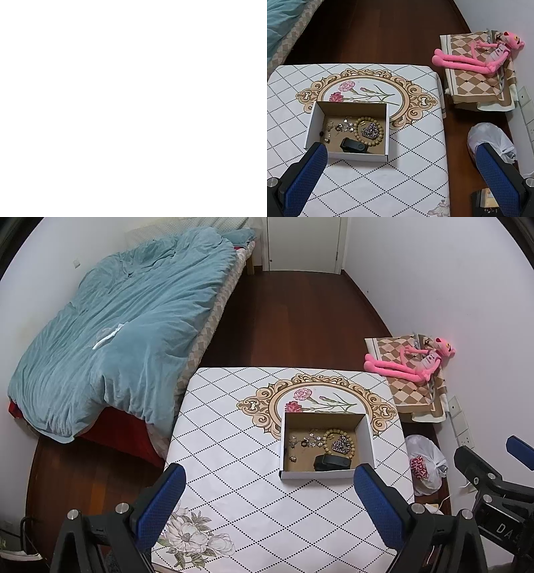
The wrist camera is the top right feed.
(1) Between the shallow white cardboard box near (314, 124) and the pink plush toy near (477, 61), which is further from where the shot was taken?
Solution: In this photo, of the pink plush toy near (477, 61) and the shallow white cardboard box near (314, 124), the more distant one is the pink plush toy.
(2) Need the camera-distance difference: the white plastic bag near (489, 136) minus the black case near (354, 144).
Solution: The front-to-back separation from the black case near (354, 144) back to the white plastic bag near (489, 136) is 15.9 inches.
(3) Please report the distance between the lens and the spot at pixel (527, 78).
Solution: From where the picture was taken, the spot at pixel (527, 78) is about 26.9 inches away.
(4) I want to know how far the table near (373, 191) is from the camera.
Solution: The table near (373, 191) appears at a camera distance of 14.5 inches.
